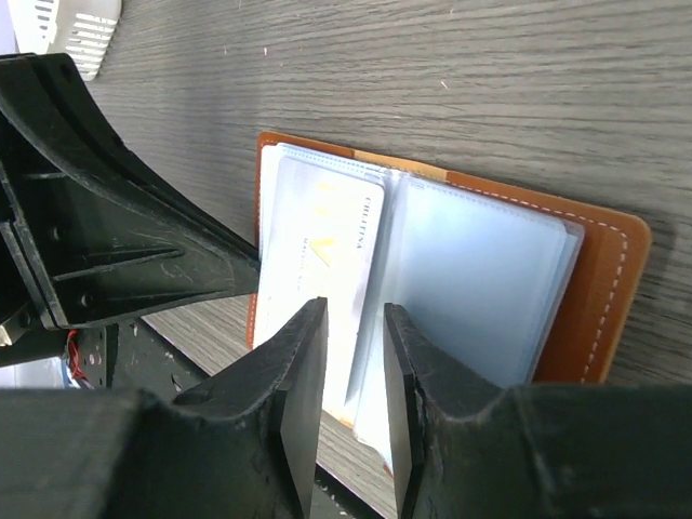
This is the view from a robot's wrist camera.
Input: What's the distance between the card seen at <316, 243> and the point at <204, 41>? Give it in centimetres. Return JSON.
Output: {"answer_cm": 14.1}
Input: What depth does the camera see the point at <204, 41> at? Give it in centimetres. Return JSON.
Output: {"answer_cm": 24.3}
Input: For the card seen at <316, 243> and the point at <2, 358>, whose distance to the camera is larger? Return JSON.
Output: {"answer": "point at <2, 358>"}
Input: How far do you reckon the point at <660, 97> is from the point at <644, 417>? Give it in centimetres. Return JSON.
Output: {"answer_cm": 9.9}
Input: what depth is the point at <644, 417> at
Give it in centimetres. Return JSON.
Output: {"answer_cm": 3.2}
